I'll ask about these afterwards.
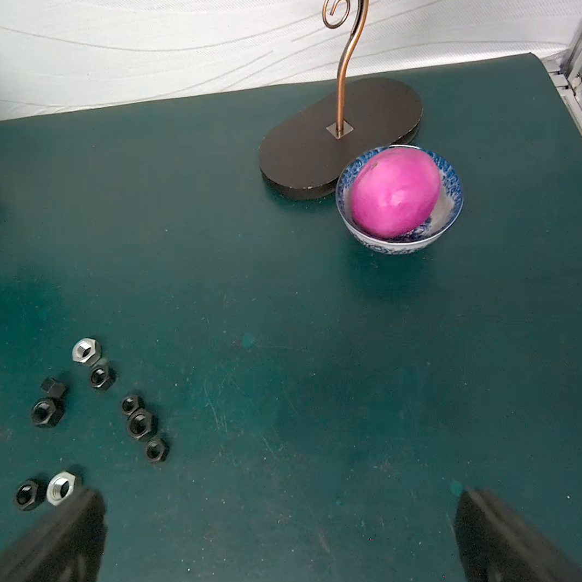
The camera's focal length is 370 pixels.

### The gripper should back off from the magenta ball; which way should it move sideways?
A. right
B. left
B. left

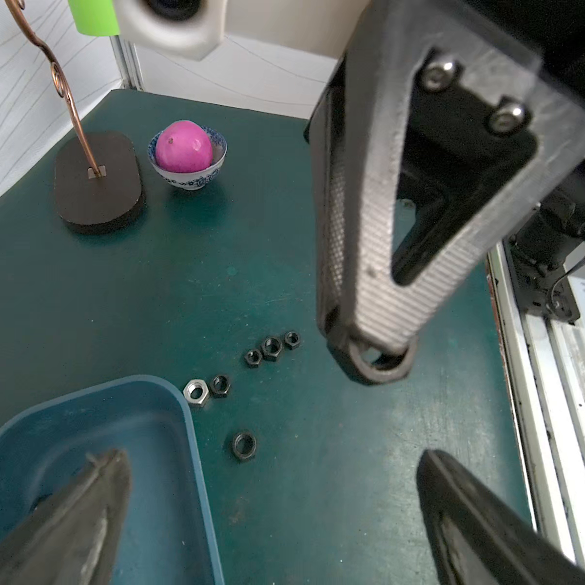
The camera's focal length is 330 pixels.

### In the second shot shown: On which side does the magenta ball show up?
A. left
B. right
A. left

